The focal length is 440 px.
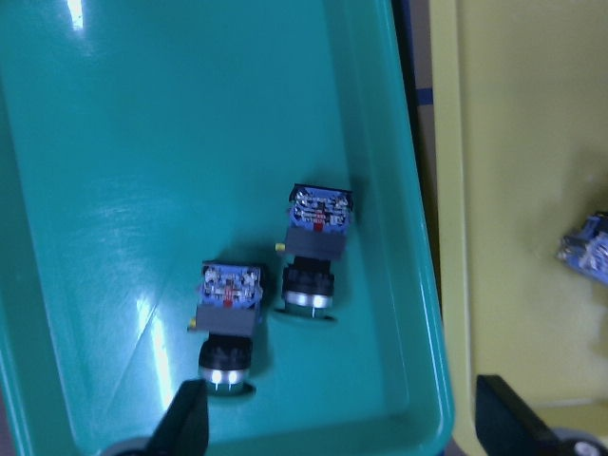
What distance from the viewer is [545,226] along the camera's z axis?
295 millimetres

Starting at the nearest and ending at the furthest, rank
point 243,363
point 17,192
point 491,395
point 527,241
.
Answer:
point 491,395, point 243,363, point 17,192, point 527,241

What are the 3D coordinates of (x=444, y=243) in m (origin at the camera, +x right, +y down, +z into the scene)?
(0.084, 0.009, 0.267)

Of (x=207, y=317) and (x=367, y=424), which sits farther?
(x=367, y=424)

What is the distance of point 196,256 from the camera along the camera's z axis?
0.291 m

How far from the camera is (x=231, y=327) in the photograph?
245 millimetres

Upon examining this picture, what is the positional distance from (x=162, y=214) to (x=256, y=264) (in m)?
0.075

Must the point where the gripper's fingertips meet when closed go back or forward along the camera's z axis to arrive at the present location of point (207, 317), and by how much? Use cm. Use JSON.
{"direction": "forward", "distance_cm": 8.5}

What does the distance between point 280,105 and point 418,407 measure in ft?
0.679

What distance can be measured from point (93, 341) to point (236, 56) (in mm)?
206

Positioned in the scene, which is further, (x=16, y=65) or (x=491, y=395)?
(x=16, y=65)

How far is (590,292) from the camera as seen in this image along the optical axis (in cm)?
29.8

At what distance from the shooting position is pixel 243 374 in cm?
24.6

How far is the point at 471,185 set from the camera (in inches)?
11.52

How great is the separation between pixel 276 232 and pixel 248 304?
0.061 metres

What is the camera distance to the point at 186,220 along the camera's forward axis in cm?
29.0

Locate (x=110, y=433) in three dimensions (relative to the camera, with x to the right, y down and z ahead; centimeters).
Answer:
(-12.7, 13.4, 28.6)

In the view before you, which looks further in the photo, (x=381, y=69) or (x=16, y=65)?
(x=16, y=65)

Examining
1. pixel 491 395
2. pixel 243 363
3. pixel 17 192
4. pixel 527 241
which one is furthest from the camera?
pixel 527 241

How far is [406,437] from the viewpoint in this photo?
0.845 ft

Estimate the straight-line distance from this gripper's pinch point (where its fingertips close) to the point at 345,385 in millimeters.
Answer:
135

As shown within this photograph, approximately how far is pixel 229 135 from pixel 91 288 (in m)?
0.133

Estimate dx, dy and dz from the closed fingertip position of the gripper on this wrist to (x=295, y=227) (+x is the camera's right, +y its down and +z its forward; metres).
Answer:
(-0.017, -0.058, 0.084)

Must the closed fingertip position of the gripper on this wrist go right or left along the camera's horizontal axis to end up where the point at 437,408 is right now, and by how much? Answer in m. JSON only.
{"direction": "right", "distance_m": 0.063}

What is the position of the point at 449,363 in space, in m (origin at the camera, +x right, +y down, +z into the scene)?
(0.086, 0.081, 0.263)

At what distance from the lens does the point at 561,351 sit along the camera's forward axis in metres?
0.299

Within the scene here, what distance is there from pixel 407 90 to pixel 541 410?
217mm
